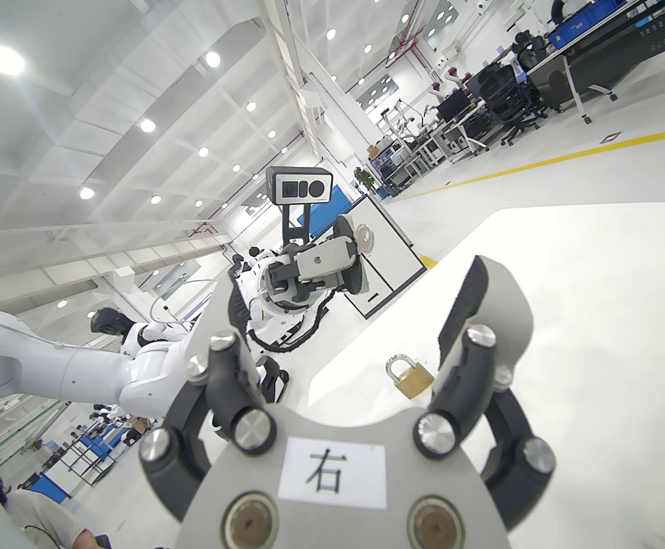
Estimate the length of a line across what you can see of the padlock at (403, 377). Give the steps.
Physical span ≈ 4.4 cm
Edges: (395, 386), (418, 363)
Apparent span = √((418 − 395)² + (386 − 363)²) = 33 px
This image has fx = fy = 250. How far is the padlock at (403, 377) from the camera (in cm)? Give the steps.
Depth = focal length × physical span / apparent span = 250 × 4.4 / 33 = 33.3 cm
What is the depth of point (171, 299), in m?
5.94
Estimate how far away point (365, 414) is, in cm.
37.0
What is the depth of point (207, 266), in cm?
614.7
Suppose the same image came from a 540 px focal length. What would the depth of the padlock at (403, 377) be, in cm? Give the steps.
Depth = focal length × physical span / apparent span = 540 × 4.4 / 33 = 72.0 cm
